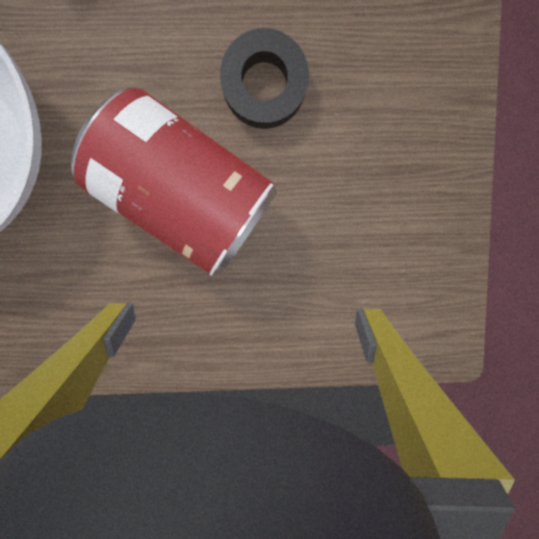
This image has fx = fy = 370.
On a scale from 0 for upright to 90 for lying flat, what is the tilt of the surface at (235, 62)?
90°

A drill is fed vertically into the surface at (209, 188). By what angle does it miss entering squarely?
16°

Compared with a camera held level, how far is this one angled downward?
82°

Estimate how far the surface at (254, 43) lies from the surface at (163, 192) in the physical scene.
127 millimeters

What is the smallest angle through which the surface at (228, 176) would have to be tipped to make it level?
37°

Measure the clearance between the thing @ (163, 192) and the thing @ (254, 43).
29 millimeters

